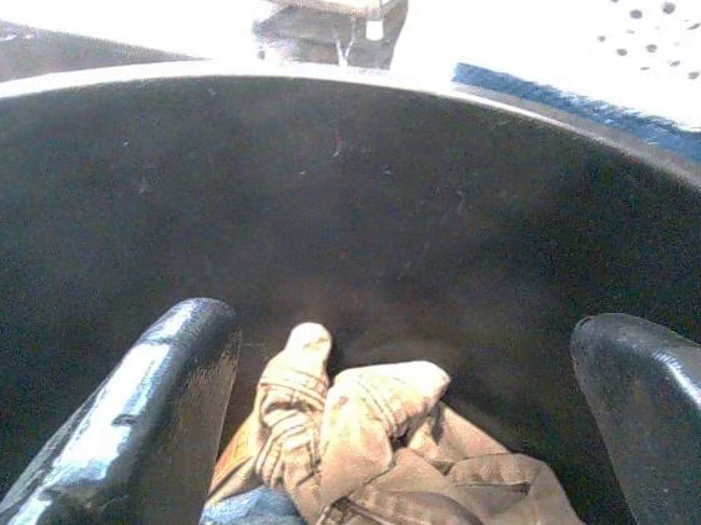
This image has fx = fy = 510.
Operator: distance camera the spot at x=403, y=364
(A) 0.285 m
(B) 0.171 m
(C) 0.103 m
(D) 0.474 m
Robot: (A)
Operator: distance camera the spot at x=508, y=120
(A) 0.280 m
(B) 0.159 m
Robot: (B)
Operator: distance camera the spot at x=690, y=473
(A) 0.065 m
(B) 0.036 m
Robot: (A)
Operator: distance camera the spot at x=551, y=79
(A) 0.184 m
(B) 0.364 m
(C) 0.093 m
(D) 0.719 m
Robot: (A)
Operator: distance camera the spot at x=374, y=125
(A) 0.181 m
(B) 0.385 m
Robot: (A)
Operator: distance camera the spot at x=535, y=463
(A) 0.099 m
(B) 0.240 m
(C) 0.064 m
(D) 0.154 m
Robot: (B)
